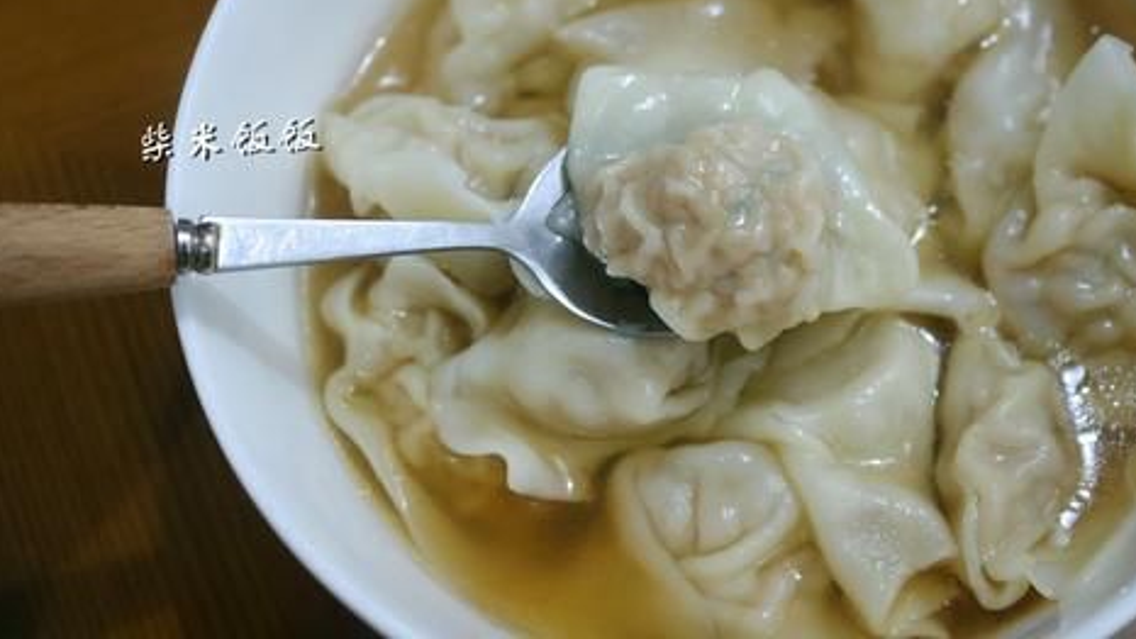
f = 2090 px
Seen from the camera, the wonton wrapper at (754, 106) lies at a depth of 12.5 inches.
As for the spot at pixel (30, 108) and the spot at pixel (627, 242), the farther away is the spot at pixel (30, 108).
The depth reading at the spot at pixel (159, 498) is 13.1 inches.
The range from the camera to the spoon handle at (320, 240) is 11.5 inches.
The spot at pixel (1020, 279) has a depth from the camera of 12.9 inches.
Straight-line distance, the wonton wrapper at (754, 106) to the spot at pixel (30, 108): 5.1 inches.
